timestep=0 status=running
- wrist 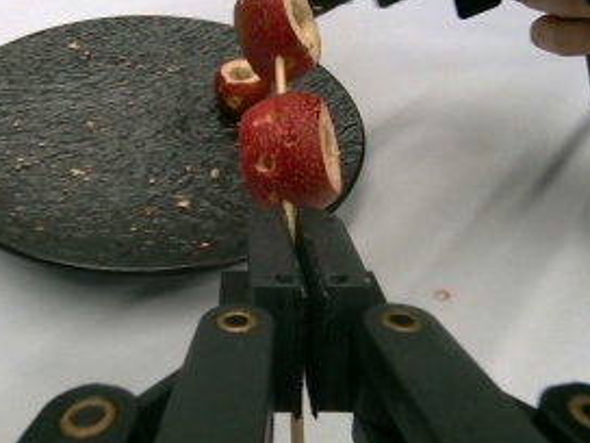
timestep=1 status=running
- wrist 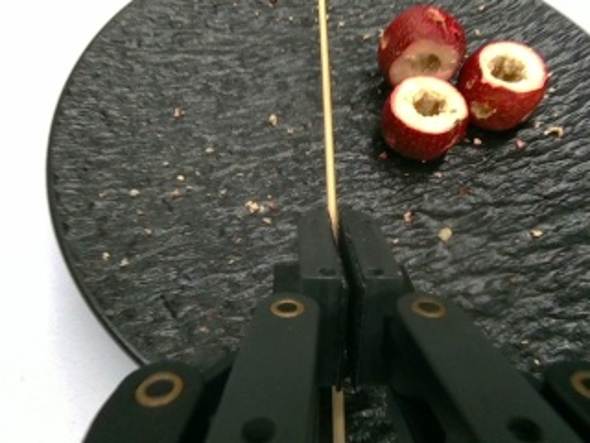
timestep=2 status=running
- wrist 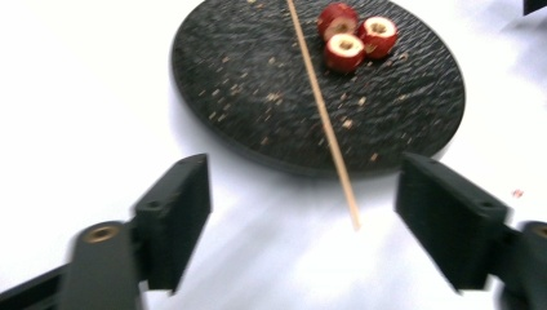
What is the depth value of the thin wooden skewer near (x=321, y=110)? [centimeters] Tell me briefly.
It's about 18.6 cm away.
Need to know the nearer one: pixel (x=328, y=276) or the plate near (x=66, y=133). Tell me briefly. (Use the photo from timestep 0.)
That would be pixel (x=328, y=276).
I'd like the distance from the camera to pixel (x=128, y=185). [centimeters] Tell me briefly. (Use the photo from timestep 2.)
It's about 15.9 cm away.
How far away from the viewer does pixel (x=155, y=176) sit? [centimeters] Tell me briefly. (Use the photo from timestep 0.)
About 21.2 cm.
